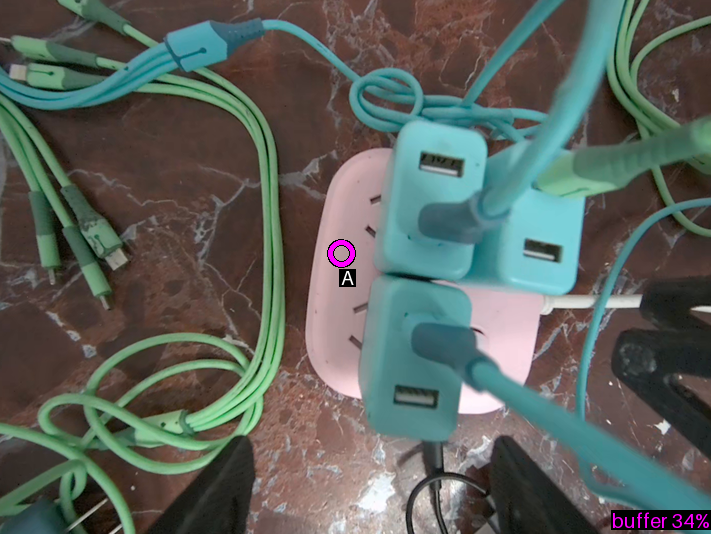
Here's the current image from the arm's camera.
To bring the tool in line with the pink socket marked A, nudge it left.
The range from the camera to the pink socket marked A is 13.8 centimetres.
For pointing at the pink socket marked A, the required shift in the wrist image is up.
